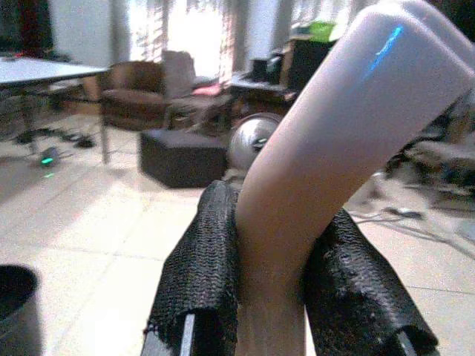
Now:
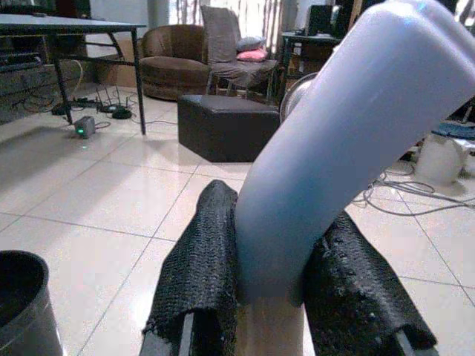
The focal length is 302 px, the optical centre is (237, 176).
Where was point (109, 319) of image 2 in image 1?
[80, 320]
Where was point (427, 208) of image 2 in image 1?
hidden
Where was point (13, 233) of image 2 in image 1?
out of view
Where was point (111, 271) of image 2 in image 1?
[80, 283]
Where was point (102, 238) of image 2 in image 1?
[71, 257]
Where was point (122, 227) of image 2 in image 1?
[88, 247]
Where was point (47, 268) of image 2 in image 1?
[36, 276]
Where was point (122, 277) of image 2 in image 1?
[90, 287]
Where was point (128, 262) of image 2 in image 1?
[94, 275]
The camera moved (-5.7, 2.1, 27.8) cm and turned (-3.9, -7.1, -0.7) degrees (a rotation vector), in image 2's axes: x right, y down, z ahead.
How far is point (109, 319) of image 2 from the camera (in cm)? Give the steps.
Same point in image 1: (80, 320)
Lens distortion: small
Corrected for the turn = (80, 320) rotated by (3.9, 7.1, 0.7) degrees = (127, 287)
Parallax in y = 287 - 319 = -32 px
Pixels from centre = 287 - 176 = 111 px
Depth = (focal length * move down - pixels from centre * move ahead) / parallax = (302 * 2.1 - 111 * 27.8) / (-32) = (634.2 - 3085.8) / (-32) = -2451.6 / (-32) = 76.6 cm
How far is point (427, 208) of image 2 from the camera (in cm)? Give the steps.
Same point in image 1: hidden, so can't triangulate
Estimated depth ~ 131.9 cm
